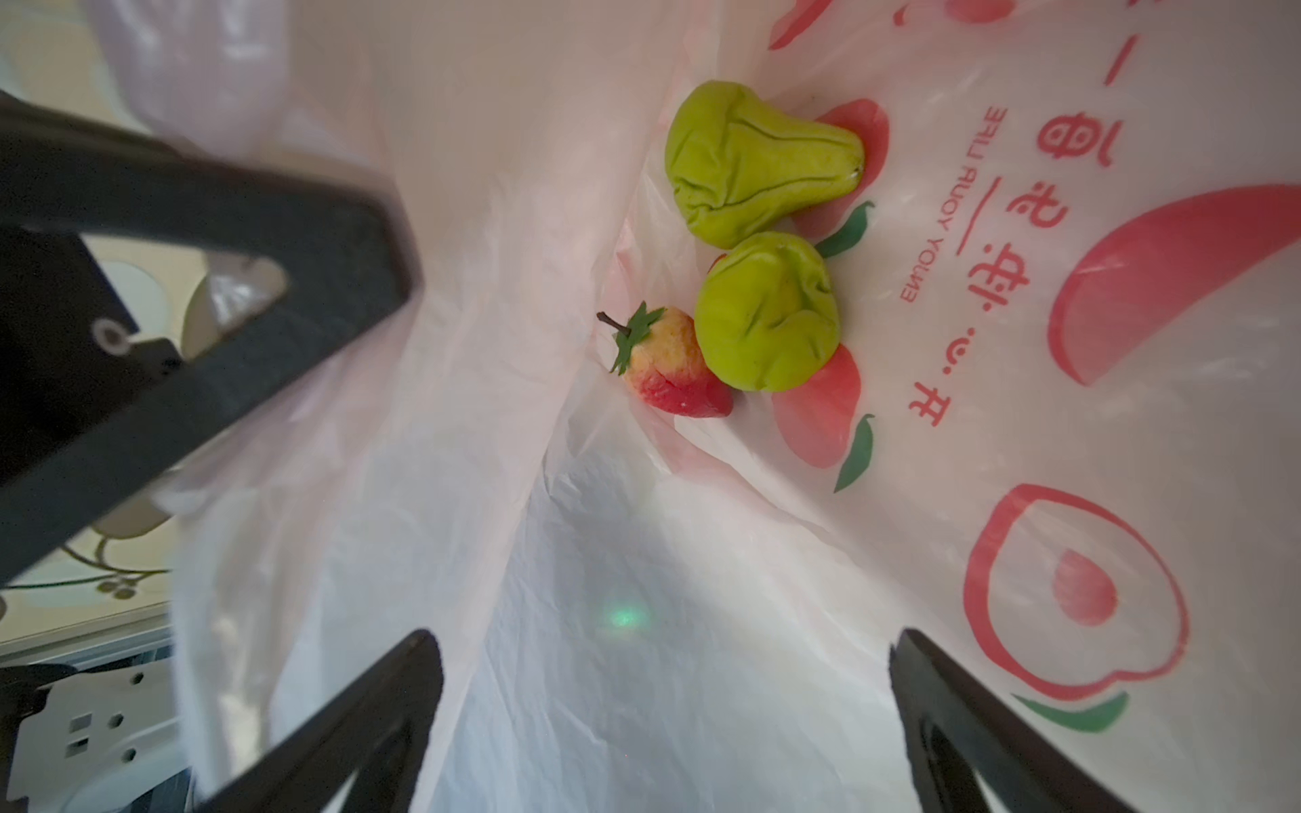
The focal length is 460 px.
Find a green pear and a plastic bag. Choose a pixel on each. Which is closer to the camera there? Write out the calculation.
Green pear: at (756, 164), depth ≈ 19.0 cm
Plastic bag: at (1041, 501), depth ≈ 15.4 cm
Depths: 15.4 < 19.0
Closer: plastic bag
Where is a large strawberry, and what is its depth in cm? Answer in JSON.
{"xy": [661, 368], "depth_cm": 22.8}
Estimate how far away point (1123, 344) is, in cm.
13.4
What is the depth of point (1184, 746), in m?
0.13
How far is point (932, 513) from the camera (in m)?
0.18
